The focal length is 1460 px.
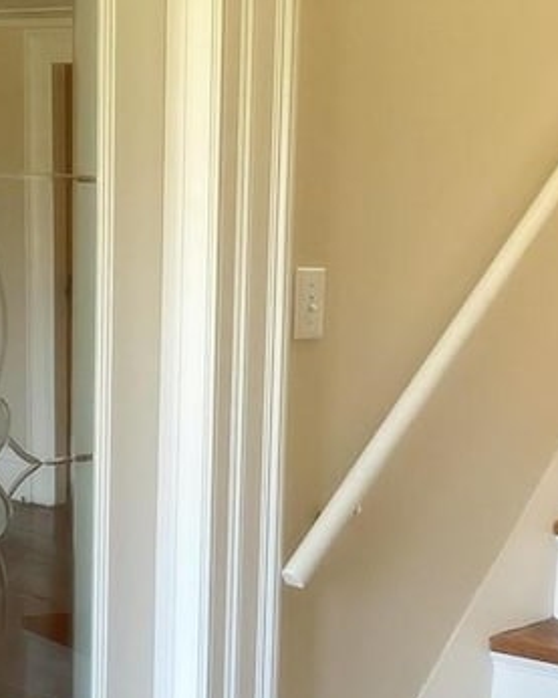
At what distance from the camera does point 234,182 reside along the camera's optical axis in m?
2.02

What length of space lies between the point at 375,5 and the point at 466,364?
61cm

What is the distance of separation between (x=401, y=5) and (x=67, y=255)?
0.69 m

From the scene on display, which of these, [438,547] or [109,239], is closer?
[109,239]

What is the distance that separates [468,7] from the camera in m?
2.41

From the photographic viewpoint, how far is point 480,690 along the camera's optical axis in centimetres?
260

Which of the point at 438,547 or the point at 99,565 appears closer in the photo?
the point at 99,565

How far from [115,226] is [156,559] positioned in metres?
0.48

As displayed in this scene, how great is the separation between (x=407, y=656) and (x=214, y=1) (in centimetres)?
113

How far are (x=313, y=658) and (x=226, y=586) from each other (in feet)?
0.94

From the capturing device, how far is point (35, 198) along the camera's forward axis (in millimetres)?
1954

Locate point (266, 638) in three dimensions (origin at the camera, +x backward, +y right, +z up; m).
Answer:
(-2.14, -0.02, -0.43)

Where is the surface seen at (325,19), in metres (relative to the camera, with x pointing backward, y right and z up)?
(-2.17, 0.07, 0.47)

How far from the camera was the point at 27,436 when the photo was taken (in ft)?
6.49

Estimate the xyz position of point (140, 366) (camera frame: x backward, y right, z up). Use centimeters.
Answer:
(-206, -19, -3)

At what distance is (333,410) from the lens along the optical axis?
7.42 ft

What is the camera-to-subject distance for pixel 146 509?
2085mm

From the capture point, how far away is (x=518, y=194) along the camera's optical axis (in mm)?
2559

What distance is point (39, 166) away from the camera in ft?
6.40

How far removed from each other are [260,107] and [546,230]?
30.7 inches

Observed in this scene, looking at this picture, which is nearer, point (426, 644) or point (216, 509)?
point (216, 509)
